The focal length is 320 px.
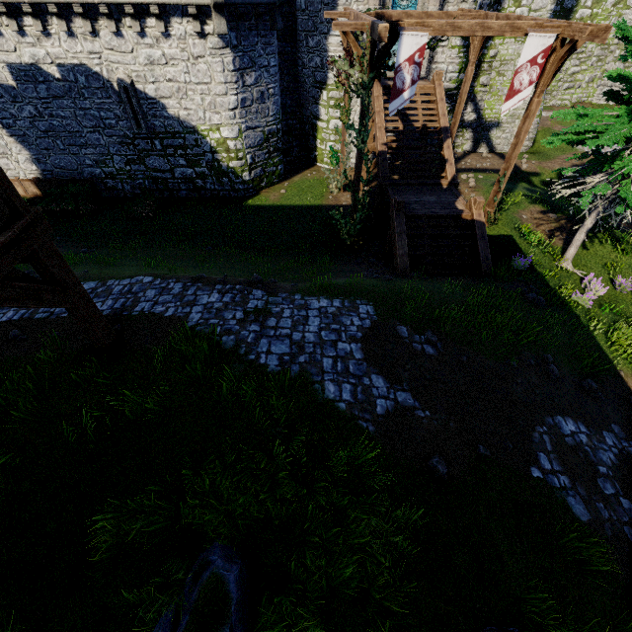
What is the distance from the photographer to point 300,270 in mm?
12398

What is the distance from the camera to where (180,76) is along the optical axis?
14453 millimetres

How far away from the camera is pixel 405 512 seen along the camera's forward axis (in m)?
4.85

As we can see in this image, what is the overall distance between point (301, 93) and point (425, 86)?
8.05 meters

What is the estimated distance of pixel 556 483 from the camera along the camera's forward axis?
6051 millimetres

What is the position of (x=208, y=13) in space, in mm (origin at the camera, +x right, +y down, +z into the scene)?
(-4403, -12437, 12984)

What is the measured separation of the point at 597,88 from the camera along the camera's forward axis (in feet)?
90.5

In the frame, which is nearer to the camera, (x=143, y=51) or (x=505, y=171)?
(x=505, y=171)

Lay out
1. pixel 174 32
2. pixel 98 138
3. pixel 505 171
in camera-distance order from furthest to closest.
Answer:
pixel 98 138 → pixel 174 32 → pixel 505 171

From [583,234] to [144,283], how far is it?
15.2 metres

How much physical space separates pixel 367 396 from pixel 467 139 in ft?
76.5

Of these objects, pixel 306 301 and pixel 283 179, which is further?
pixel 283 179

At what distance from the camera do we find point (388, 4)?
51.5ft

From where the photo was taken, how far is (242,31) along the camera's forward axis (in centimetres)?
1376

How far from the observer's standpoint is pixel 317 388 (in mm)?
6008

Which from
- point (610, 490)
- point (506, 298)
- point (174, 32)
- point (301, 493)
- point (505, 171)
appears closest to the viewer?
point (301, 493)

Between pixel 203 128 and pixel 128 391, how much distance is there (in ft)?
49.7

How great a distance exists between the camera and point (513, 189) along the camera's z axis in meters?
16.9

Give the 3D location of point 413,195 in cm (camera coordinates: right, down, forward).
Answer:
(412, -512, 1338)

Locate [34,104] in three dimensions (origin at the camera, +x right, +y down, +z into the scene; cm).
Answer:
(-1347, -1012, 1510)

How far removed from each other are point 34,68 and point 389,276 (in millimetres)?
18371

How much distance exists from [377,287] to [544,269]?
785 centimetres
